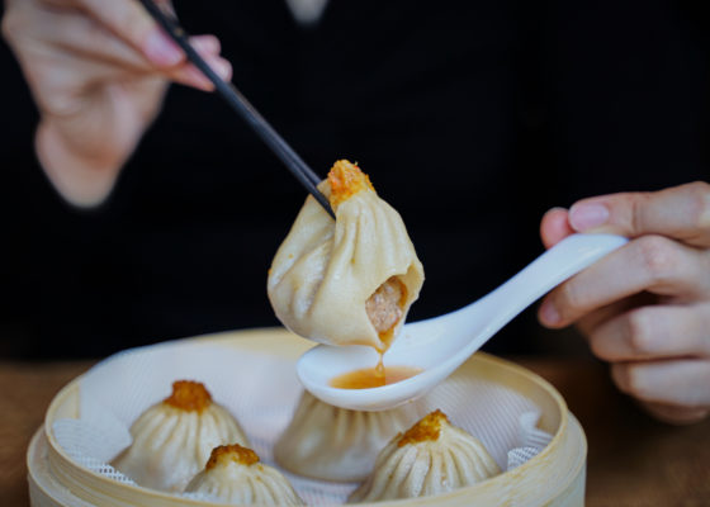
Comparing the white ceramic spoon near <449, 331> with the spot at pixel <119, 136>, the object at greater depth is the spot at pixel <119, 136>.
The spot at pixel <396, 292> lies at roughly 36.7 cm from the camera.
The distance between the camera and the spot at pixel <654, 325> comes out to 38.2 cm.
The estimated depth of the spot at pixel <647, 383> from the camera is 39.7 cm.
The distance of the spot at pixel <119, 136> from the white ceramic spoon near <449, 331> is about 18.9 cm.
Between the spot at pixel <654, 325> and the spot at pixel <396, 292>, the distance is 9.4 cm.
